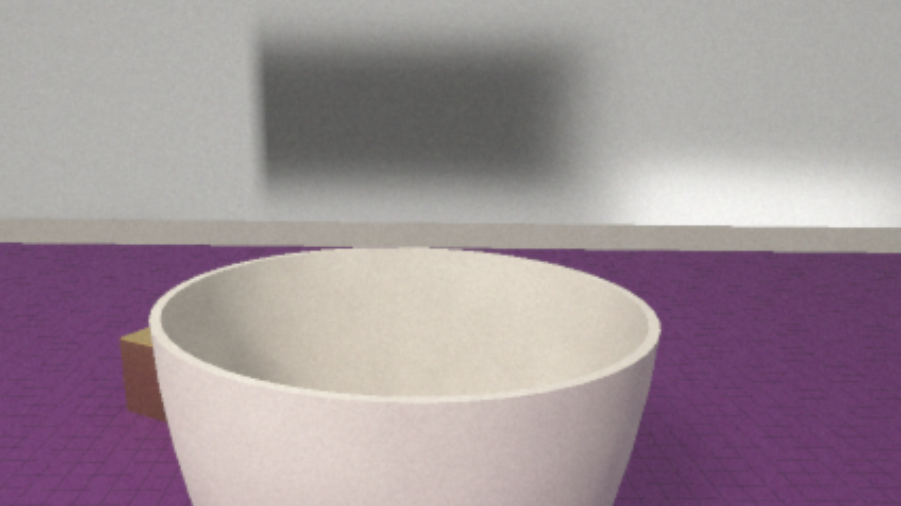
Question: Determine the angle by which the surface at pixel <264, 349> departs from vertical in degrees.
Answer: Around 9 deg.

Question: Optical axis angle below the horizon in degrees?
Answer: Around 13 deg.

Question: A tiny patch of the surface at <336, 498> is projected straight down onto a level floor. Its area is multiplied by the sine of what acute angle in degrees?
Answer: Around 7 deg.

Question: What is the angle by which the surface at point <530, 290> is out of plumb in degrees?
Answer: Around 3 deg.

